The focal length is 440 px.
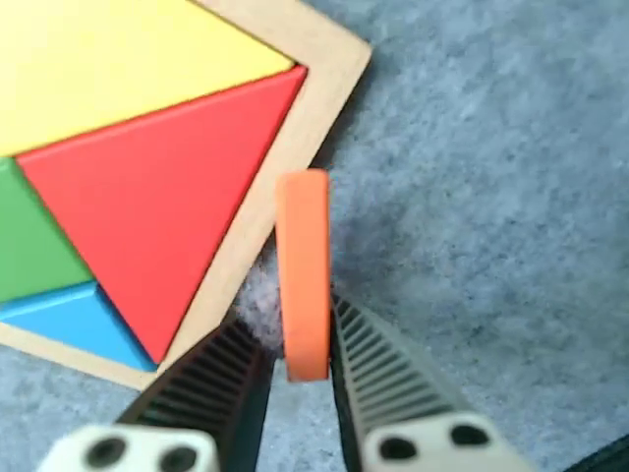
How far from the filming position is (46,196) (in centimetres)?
10.6

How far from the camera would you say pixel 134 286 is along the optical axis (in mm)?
118

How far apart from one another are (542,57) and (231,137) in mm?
69

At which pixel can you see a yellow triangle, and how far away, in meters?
(129, 59), 0.091 meters

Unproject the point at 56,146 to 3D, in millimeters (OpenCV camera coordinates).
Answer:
(-58, -21, 101)

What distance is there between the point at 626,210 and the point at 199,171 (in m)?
0.107

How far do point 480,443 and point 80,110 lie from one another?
0.102 meters

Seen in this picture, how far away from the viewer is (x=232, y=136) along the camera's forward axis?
0.098 meters

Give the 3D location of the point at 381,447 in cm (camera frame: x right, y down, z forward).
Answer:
(1.1, 3.4, 7.2)

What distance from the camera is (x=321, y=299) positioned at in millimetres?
90

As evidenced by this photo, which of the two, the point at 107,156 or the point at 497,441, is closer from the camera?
the point at 497,441

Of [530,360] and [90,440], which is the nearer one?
[90,440]

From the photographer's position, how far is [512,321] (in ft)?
0.431

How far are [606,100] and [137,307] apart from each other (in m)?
0.127

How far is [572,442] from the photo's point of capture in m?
0.155

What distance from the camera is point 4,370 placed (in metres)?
0.149

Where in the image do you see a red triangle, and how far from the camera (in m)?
(156,197), 0.106 m

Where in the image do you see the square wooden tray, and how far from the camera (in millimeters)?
[330,88], 93 millimeters

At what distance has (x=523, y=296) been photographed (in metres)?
0.127
